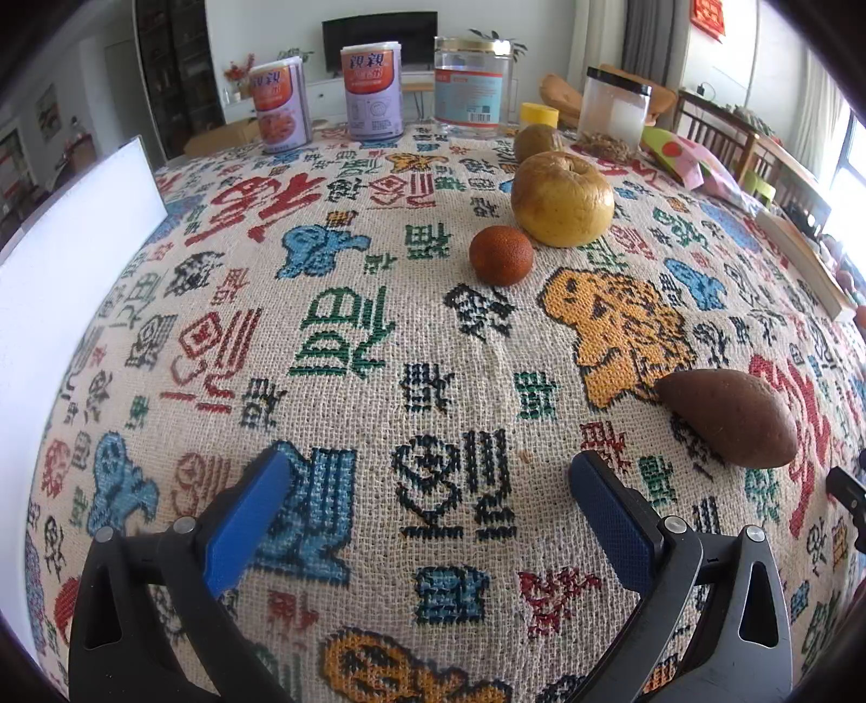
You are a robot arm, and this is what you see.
Input: How wide is the small reddish-orange fruit seen at x=501, y=254, so I know how far to open the claw, in centimeters? Return JSON.
Output: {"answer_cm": 3.3}
Input: Based on this photo, what's the distance between the brownish round fruit seen at x=536, y=142 and the large yellow apple-like fruit seen at x=562, y=198, in centimeters? Return JSON.
Output: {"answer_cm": 14.0}
